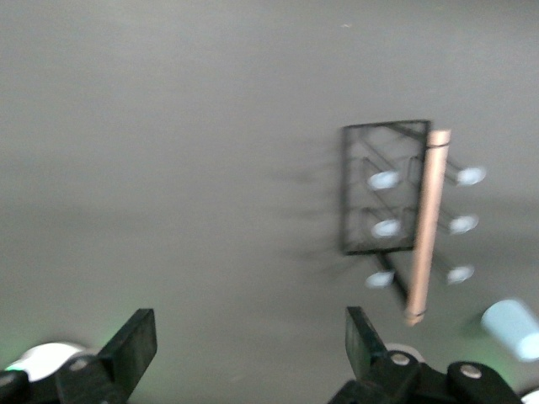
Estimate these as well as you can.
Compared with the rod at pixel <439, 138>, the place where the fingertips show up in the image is lower.
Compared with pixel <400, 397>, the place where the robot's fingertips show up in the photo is higher.
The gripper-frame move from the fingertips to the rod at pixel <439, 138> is 178 mm to the right, 115 mm up and 173 mm forward.
